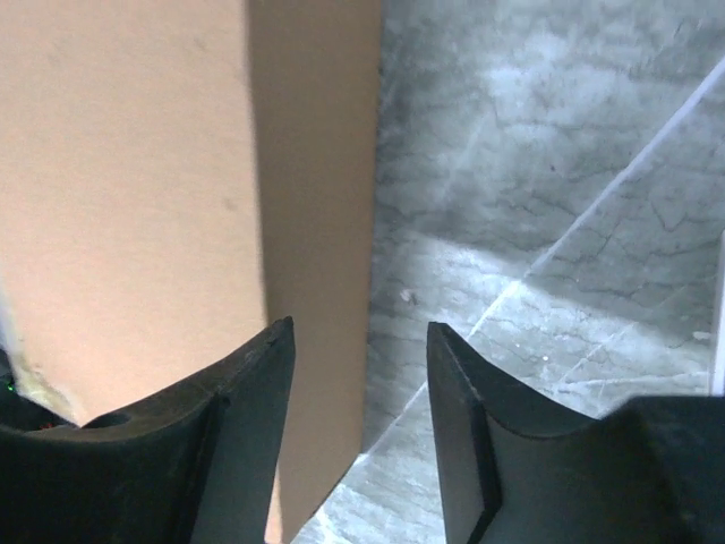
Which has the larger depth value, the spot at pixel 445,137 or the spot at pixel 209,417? the spot at pixel 445,137
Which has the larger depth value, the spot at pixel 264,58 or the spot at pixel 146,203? the spot at pixel 146,203
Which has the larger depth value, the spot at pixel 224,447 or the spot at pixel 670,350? the spot at pixel 670,350
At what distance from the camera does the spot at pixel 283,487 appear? ~181 millimeters
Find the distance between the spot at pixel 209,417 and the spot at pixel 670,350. ~138 millimeters
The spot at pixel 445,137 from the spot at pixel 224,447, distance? ~118 millimeters
